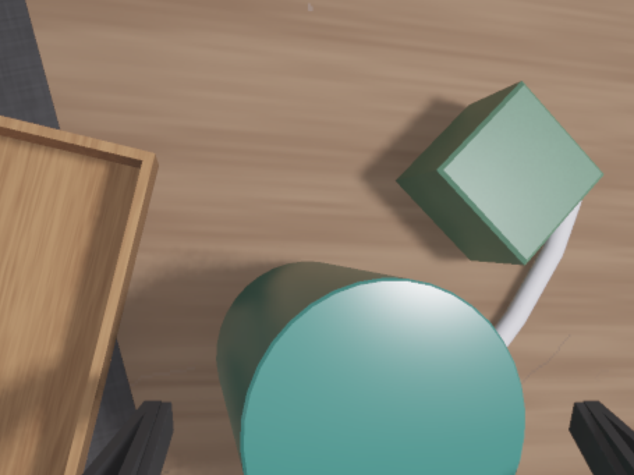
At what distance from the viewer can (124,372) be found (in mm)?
174

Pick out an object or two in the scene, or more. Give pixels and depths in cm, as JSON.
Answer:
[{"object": "block", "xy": [500, 177], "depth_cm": 16.0}, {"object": "cylinder", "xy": [369, 417], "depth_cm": 11.0}]

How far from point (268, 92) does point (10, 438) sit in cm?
11.3

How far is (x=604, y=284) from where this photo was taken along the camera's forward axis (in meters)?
0.205

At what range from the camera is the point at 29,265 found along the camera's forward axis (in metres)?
0.166

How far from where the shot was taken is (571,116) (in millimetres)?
202

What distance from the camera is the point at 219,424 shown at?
180 millimetres

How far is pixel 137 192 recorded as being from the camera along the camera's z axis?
0.149 metres

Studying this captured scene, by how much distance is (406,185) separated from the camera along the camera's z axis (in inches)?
7.28

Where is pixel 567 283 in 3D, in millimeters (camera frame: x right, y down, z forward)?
(80, 15, 202)

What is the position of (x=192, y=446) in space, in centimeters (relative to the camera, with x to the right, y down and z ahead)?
(-3.4, 5.7, 17.8)

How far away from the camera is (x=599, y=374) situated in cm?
20.4
